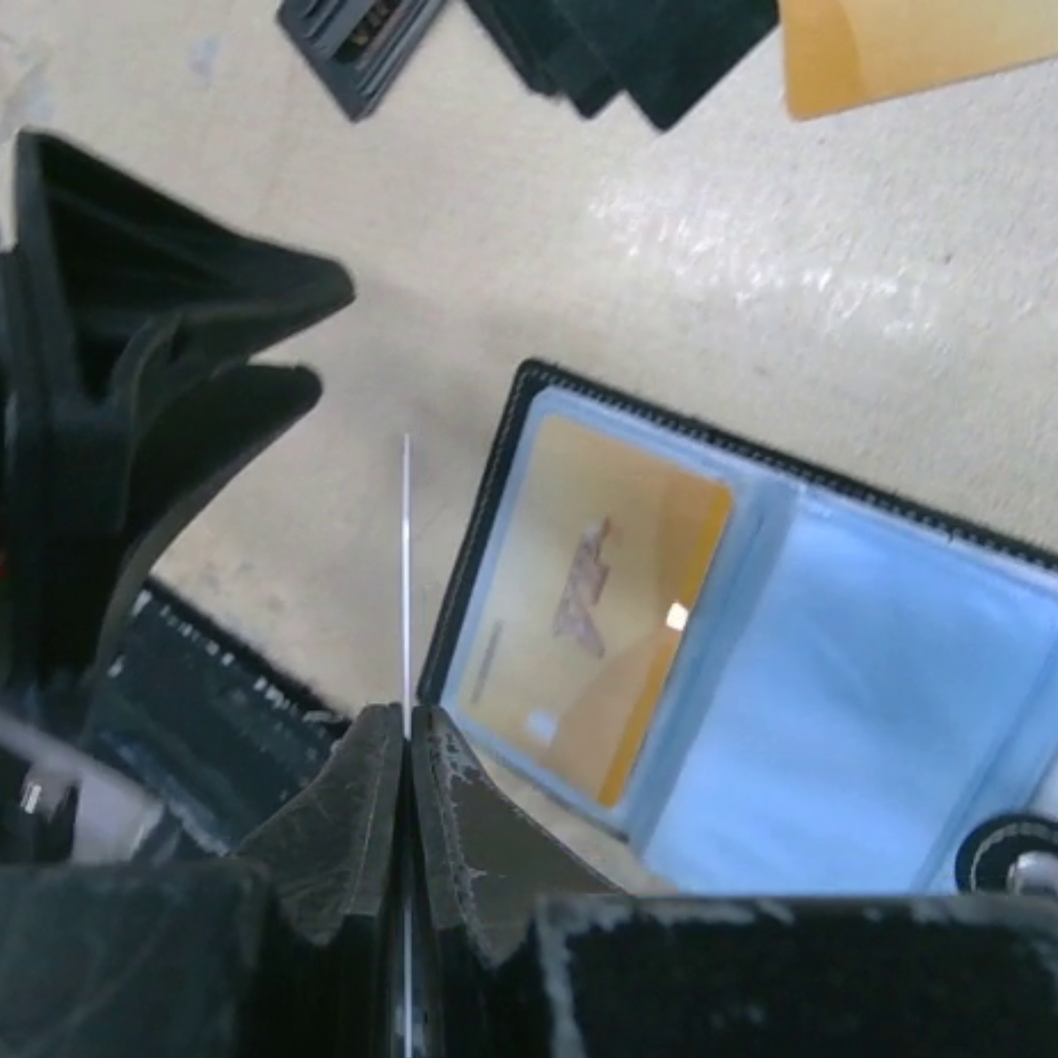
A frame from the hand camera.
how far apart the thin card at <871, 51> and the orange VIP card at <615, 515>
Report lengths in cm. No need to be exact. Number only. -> 11
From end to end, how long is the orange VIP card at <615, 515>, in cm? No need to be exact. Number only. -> 9
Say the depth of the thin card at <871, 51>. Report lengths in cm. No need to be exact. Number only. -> 20
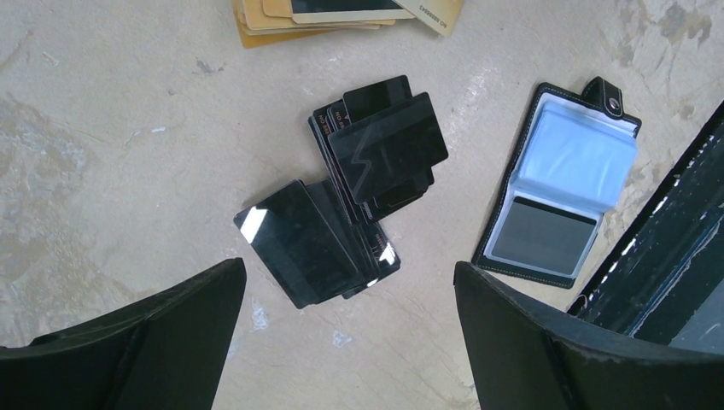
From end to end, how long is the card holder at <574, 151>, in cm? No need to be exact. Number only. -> 17
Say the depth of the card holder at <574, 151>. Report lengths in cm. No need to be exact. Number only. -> 29
